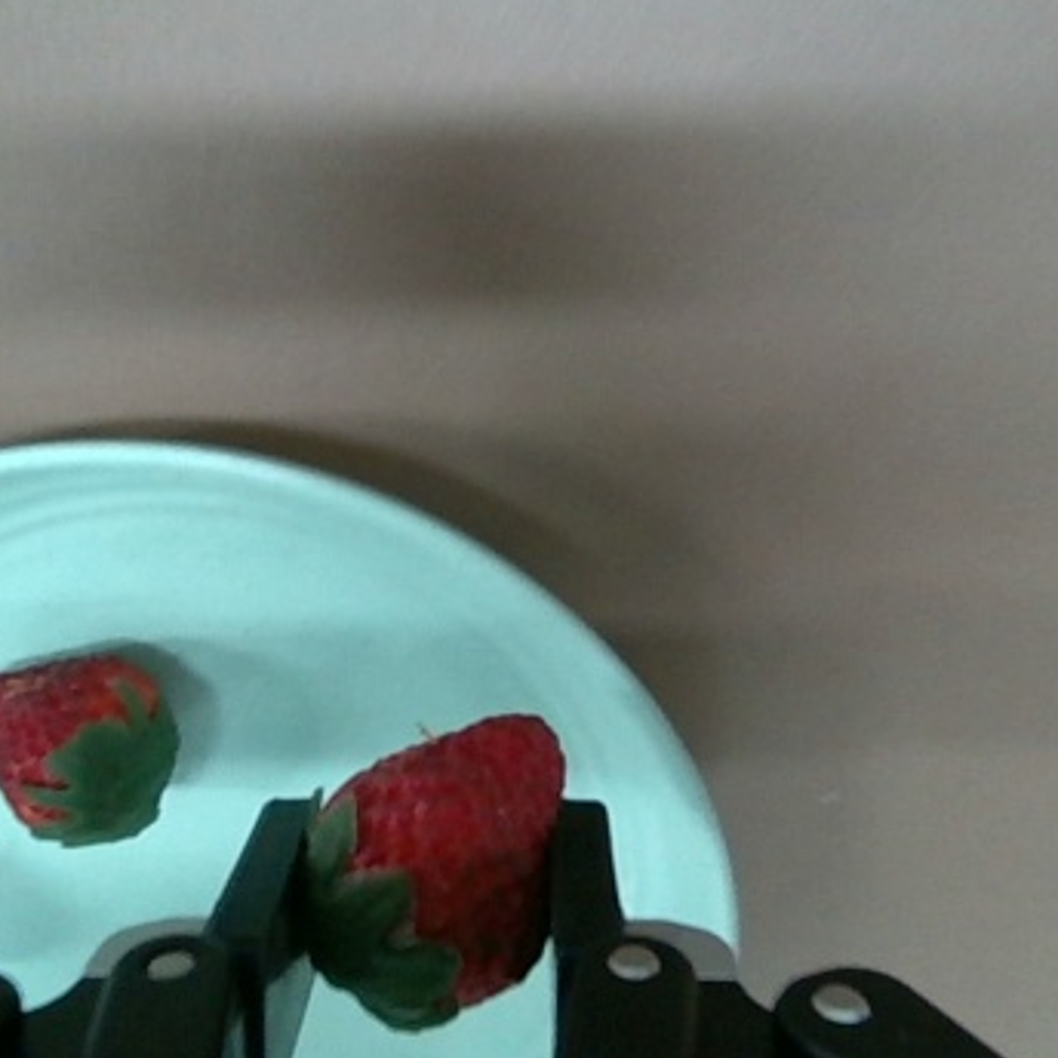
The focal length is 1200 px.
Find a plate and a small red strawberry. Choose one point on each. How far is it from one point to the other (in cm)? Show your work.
Plate: at (327, 622), depth ≈ 21.3 cm
Small red strawberry: at (75, 730), depth ≈ 19.6 cm
Gap across the image ≈ 4.2 cm
Depth gap = 21.3 - 19.6 = 1.7 cm
Distance = √(gap across the image² + depth gap²) = √(4.2² + 1.7²) = 4.5 cm
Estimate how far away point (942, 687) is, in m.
0.22
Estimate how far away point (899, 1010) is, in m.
0.11
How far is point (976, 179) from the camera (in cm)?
18.9
